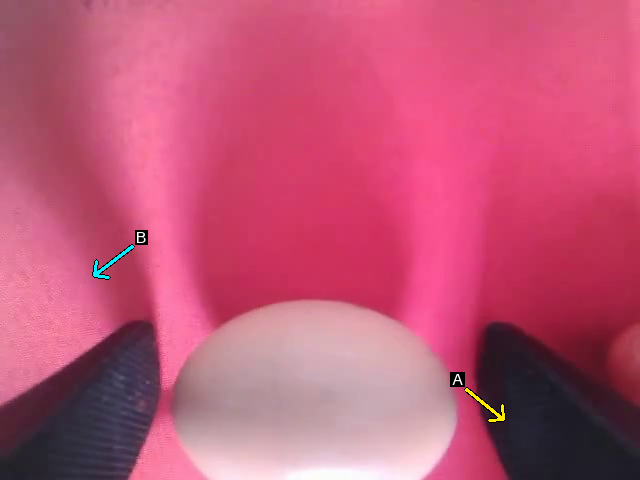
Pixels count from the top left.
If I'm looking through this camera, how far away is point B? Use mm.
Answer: 118
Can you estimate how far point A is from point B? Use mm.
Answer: 98
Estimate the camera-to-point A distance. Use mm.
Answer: 107
